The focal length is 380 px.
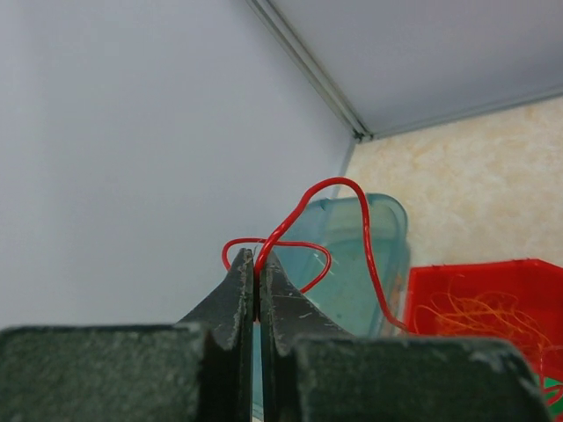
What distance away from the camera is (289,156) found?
769 millimetres

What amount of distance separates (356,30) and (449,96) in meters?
0.23

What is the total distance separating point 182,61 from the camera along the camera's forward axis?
2.001ft

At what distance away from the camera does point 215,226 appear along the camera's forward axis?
630 mm

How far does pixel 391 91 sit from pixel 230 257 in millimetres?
483

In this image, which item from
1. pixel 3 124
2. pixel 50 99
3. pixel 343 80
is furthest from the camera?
pixel 343 80

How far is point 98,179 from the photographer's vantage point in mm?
502

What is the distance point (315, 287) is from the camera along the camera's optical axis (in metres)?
0.70

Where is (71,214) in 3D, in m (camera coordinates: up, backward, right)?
(-0.005, -0.475, -0.272)

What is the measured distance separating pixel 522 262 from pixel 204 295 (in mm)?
432

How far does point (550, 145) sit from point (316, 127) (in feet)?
1.38

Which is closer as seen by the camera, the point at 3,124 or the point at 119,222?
the point at 3,124

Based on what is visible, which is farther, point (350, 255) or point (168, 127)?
point (350, 255)

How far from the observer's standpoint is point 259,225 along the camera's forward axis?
69.9 centimetres

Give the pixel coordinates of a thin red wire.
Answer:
(366, 237)

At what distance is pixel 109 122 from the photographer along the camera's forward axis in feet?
1.70

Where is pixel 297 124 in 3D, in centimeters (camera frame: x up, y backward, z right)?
(18.0, -79.3, 3.2)

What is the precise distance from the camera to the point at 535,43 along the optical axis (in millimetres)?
627
